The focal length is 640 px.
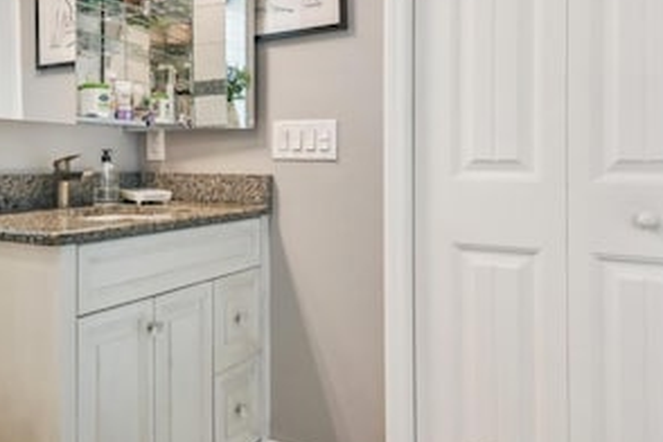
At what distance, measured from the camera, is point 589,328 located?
74.5 inches

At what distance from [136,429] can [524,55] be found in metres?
1.41

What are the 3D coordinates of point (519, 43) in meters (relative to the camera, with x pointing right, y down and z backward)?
(0.50, -0.49, -1.87)

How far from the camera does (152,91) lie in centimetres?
215

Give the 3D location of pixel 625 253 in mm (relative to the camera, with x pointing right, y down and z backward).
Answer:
(717, 69, -1837)

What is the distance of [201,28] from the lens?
216 centimetres

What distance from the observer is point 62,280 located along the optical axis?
1253 millimetres

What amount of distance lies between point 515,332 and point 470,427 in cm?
31

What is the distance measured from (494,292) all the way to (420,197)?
329mm

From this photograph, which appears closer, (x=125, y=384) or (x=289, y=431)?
(x=125, y=384)

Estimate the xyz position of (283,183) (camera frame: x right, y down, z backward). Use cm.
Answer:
(-17, -13, -212)

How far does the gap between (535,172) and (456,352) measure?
22.3 inches

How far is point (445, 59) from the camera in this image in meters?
1.94

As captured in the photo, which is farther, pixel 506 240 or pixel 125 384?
pixel 506 240

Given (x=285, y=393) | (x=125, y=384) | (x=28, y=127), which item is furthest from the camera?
(x=285, y=393)

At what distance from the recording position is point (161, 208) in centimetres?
200

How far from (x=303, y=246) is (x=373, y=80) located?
1.88ft

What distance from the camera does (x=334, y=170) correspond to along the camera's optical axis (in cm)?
204

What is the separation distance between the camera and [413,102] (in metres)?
1.97

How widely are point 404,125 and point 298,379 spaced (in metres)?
0.88

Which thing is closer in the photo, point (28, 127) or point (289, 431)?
point (28, 127)

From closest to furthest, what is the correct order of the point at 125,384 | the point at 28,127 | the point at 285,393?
1. the point at 125,384
2. the point at 28,127
3. the point at 285,393

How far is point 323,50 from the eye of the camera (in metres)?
2.03
